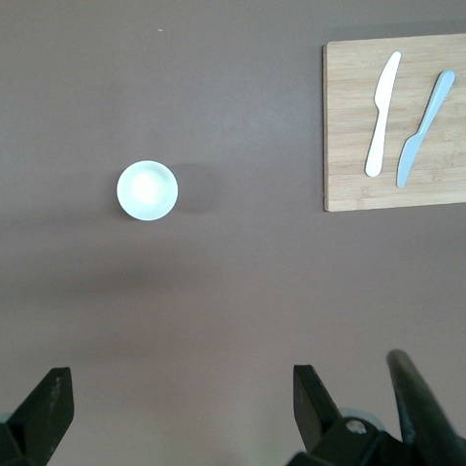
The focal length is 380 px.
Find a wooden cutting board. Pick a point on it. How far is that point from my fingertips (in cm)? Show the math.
Where the fingertips would meet: pixel (182, 371), depth ≈ 16.4 cm
Wooden cutting board: pixel (455, 169), depth ≈ 56.1 cm
Ahead = object depth − fingertip depth = 56.1 − 16.4 = 39.7 cm
Right of the fingertips ≈ 38.5 cm
Down from the fingertips ≈ -15.8 cm
Straight-line distance = √(ahead² + right² + down²) = √(39.7² + 38.5² + (-15.8)²) = 57.5 cm
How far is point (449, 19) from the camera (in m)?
0.529
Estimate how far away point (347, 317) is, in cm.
61.1
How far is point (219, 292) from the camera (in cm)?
59.3
